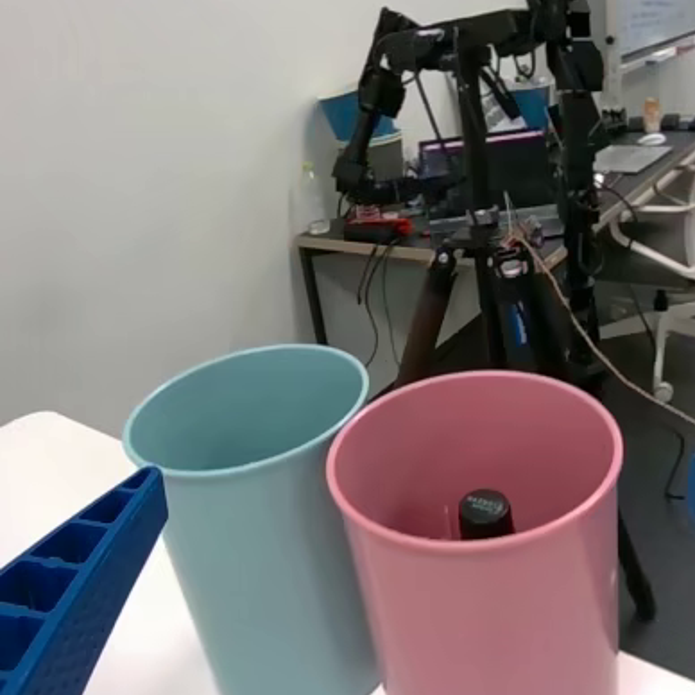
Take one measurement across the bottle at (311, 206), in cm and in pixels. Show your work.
Actual size ≈ 18.8 cm
Endpoints: (302, 172), (319, 234)
Size in pixels = √((319 - 302)² + (234 - 172)²) = 64 px
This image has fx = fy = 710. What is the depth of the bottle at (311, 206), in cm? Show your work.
Distance from the camera = focal length · actual size / size in pixels = 710 · 18.8 / 64 = 208.6 cm
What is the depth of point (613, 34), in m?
3.100
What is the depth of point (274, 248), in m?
2.004
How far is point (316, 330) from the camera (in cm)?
217.7
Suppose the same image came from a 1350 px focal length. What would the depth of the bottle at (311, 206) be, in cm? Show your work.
Distance from the camera = focal length · actual size / size in pixels = 1350 · 18.8 / 64 = 396.6 cm
